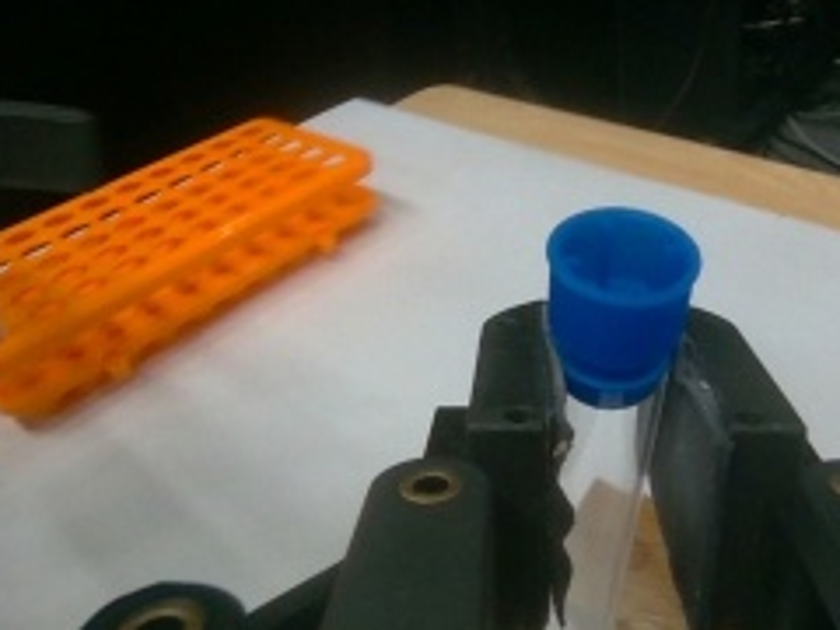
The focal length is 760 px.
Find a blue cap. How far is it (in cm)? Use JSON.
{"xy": [624, 257], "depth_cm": 7.2}
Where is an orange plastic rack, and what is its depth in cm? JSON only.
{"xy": [110, 274], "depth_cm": 38.5}
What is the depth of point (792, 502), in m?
0.07
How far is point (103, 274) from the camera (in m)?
0.39
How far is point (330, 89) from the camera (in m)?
1.43
